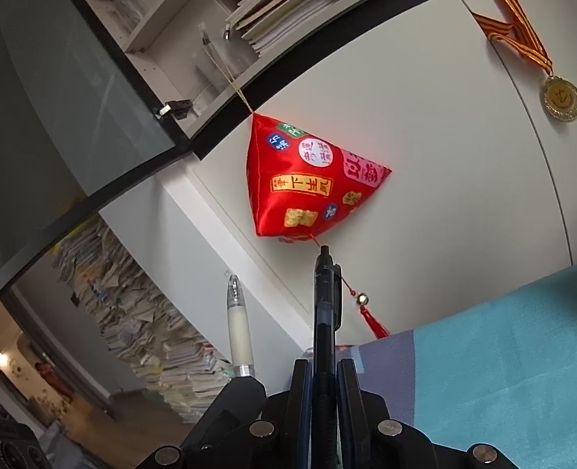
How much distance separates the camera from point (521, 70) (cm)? 28.7 centimeters
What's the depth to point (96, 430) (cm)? 235.9 centimeters
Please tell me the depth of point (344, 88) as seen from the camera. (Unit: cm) 39.9 centimeters
